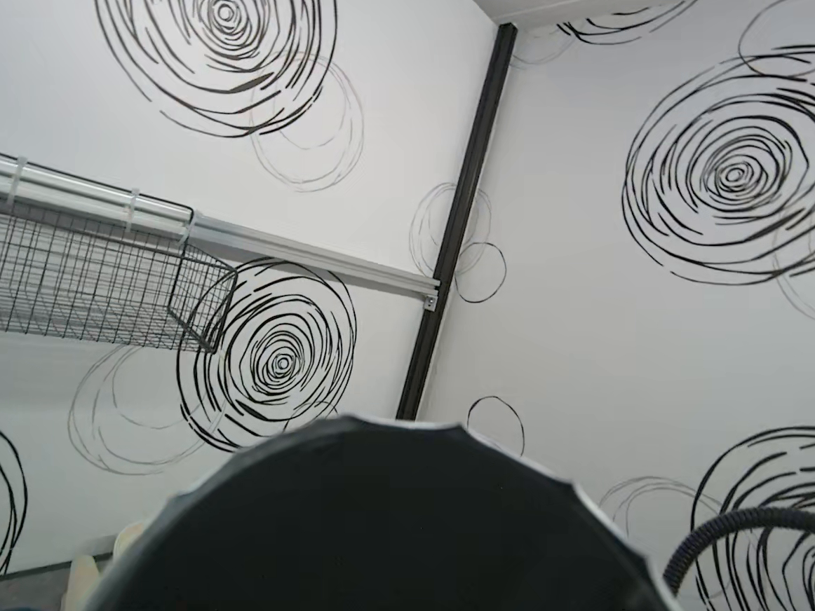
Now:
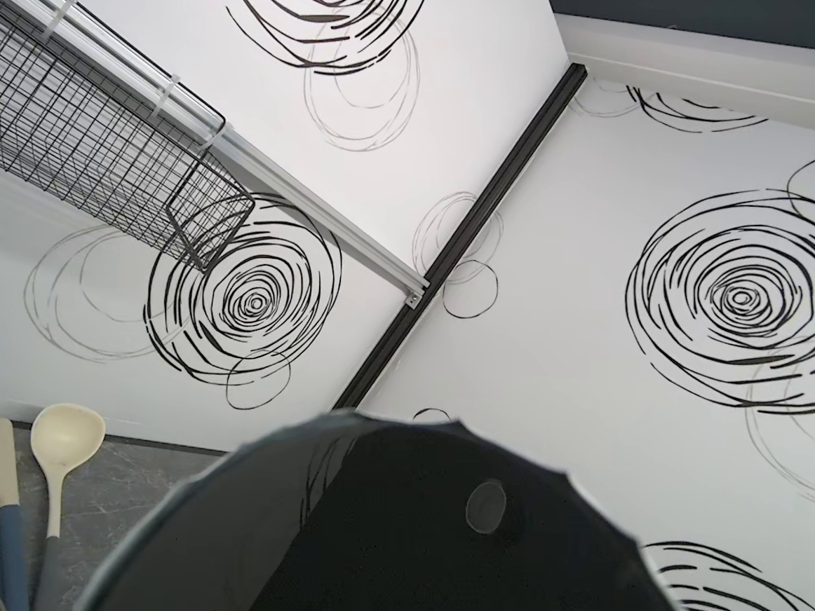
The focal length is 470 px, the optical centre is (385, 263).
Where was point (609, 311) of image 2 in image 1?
[615, 238]
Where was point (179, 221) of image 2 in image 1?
[185, 318]
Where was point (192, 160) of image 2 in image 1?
[175, 259]
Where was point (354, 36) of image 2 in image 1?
[284, 88]
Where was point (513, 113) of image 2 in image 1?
[461, 93]
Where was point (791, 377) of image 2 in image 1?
[809, 230]
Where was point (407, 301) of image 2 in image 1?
[425, 306]
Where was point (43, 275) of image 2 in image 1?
[80, 412]
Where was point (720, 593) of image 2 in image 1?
out of view
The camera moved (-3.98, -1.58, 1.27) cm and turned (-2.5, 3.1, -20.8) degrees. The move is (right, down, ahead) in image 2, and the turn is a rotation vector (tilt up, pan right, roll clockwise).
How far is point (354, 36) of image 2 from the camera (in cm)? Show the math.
In image 1: (284, 88)
Lens distortion: small, but non-square pixels can throw off triangulation
Estimated depth ~ 65.5 cm
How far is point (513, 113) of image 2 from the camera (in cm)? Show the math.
In image 1: (461, 93)
Lens distortion: small, but non-square pixels can throw off triangulation
Estimated depth ~ 91.6 cm
